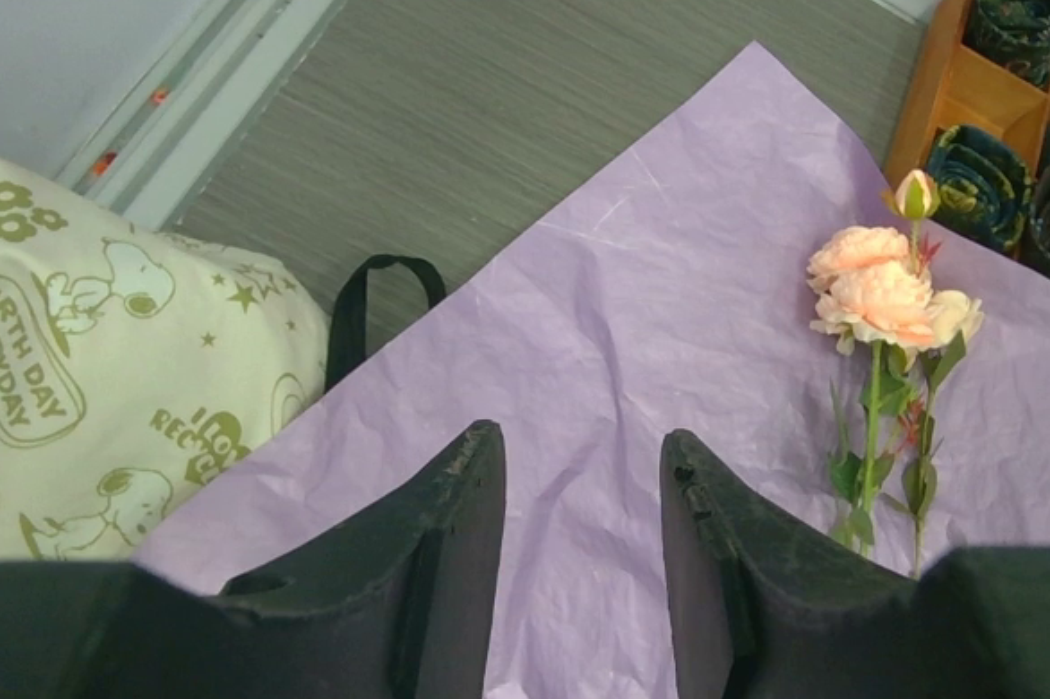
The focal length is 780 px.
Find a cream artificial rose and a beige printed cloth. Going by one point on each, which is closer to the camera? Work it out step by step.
Cream artificial rose: pixel (862, 246), depth: about 48.4 cm
Beige printed cloth: pixel (86, 353), depth: about 29.6 cm
Comparison: 29.6 < 48.4
Closer: beige printed cloth
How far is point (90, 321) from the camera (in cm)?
29.7
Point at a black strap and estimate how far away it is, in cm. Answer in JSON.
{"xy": [352, 309], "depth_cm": 40.5}
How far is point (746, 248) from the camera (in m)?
0.525
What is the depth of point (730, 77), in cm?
56.0
